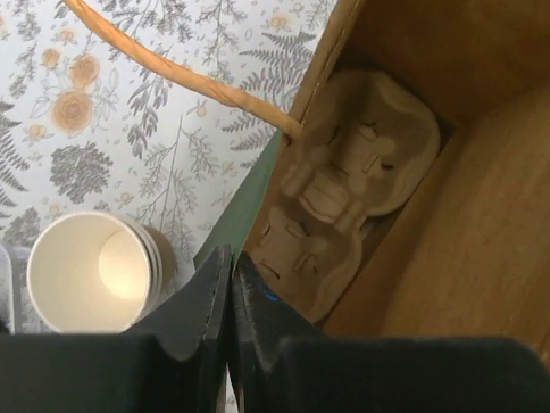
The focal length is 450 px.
which is nearer, the spot at (210, 75) or the spot at (17, 368)
the spot at (17, 368)
is the spot at (257, 299) further away than 8 in from cam
Write 1 for yes and 0 for no.
0
What is the distance between the spot at (450, 374) and the spot at (257, 299), measured point to point? Report lengths in inches.
2.6 in
What's the camera depth reading for the spot at (21, 140)? Report lengths in inches.
16.3 in
Ranking the spot at (450, 374) and the spot at (214, 13) by distance from the camera, which comes out farther?
the spot at (214, 13)
Estimate the distance from the camera to the spot at (40, 154). Report lengths in inches.
16.3 in
Using depth, how far is the spot at (214, 13) from the spot at (21, 140)? Report lengths in inches.
8.8 in
Measure the spot at (40, 154) to the spot at (210, 75), straight line. Report lengths in inches.
7.2 in
